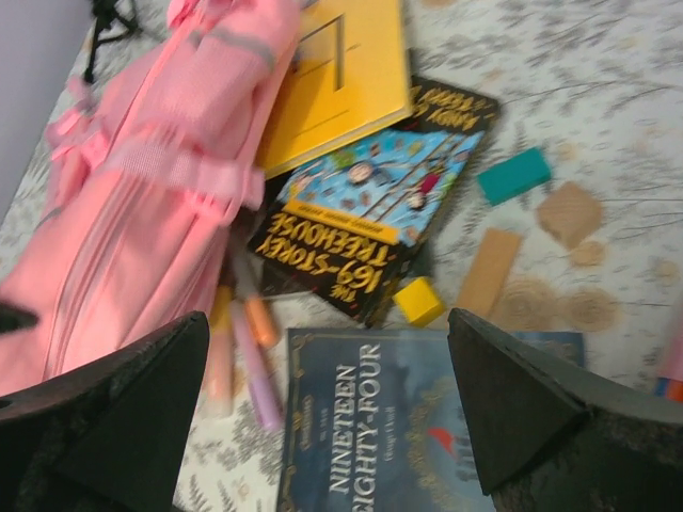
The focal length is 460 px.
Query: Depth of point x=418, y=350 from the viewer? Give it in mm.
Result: 322
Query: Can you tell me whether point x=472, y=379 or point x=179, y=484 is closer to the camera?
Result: point x=472, y=379
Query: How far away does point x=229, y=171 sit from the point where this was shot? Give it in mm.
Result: 318
